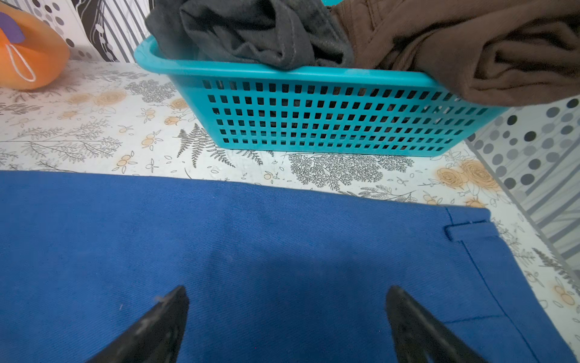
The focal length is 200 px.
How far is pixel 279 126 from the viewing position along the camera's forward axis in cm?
20.6

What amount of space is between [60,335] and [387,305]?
20.1cm

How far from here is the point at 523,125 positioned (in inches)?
10.95

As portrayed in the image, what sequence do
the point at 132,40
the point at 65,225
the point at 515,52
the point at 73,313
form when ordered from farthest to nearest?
the point at 132,40, the point at 65,225, the point at 73,313, the point at 515,52

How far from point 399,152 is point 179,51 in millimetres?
244

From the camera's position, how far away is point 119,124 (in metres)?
0.269

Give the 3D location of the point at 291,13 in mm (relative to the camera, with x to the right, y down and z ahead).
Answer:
(3, -97, 126)

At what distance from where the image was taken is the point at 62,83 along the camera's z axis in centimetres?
32.6

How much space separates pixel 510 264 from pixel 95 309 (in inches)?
12.85

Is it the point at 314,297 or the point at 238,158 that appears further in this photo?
the point at 238,158

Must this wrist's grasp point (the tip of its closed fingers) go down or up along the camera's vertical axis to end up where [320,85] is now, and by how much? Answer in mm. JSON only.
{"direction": "up", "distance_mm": 121}

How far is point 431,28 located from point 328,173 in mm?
140

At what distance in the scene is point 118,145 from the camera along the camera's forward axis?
0.246 metres

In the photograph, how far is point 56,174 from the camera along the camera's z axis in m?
0.212

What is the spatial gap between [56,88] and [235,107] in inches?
13.61

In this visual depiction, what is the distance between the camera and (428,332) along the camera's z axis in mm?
68

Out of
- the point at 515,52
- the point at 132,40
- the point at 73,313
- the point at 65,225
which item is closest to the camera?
the point at 515,52

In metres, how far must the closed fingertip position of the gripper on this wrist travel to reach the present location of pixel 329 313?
0.073

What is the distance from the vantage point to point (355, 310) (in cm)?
15.0

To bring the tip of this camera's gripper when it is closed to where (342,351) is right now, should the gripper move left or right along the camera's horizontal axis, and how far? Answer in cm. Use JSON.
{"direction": "right", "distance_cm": 3.7}

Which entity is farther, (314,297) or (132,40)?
(132,40)

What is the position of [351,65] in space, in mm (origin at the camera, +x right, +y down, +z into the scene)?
(50, -83, 156)

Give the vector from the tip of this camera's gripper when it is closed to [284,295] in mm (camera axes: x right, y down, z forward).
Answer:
(-3, 30, 59)

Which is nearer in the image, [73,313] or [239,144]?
[73,313]

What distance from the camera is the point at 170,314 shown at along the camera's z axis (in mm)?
81

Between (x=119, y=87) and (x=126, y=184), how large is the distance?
0.211 m

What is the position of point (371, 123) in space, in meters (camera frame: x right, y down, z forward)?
(0.083, -0.053, 0.201)
